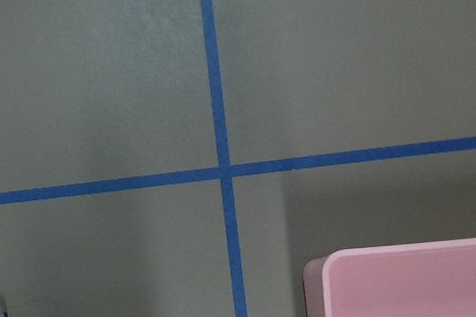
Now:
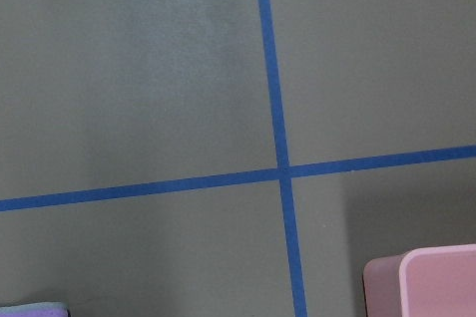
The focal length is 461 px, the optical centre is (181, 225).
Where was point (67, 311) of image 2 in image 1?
[4, 314]
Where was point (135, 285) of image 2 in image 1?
[74, 287]
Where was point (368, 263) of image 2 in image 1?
[307, 264]
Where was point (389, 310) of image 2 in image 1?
[319, 312]
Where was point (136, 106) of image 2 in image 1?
[75, 103]
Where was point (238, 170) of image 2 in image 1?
[178, 170]
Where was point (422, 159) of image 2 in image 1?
[363, 159]
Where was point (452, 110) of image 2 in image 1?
[393, 108]
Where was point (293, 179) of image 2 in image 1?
[234, 179]
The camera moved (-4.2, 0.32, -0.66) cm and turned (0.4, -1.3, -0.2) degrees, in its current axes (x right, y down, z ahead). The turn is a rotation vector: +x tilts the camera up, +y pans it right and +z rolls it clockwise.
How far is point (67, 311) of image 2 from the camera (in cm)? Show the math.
Match in image 1: (4, 314)
Lens distortion: small
Without the rotation = (4, 314) rotated by (-0.4, 1.3, 0.2) degrees = (15, 316)
Parallax in x = 15 - 67 = -52 px
Pixels from centre = 15 - 181 = -166 px
Depth = (focal length * move right - pixels from centre * move ahead) / parallax = (461 * (-4.2) - (-166) * (-0.66)) / (-52) = (-1936.2 - 109.56) / (-52) = -2045.76 / (-52) = 39.3 cm
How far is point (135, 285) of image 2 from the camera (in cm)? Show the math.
Match in image 1: (74, 287)
Lens distortion: small
Without the rotation = (74, 287) rotated by (-0.4, 1.3, 0.2) degrees = (85, 290)
Parallax in x = 85 - 135 = -50 px
Pixels from centre = 85 - 181 = -96 px
Depth = (focal length * move right - pixels from centre * move ahead) / parallax = (461 * (-4.2) - (-96) * (-0.66)) / (-50) = (-1936.2 - 63.36) / (-50) = -1999.56 / (-50) = 40.0 cm
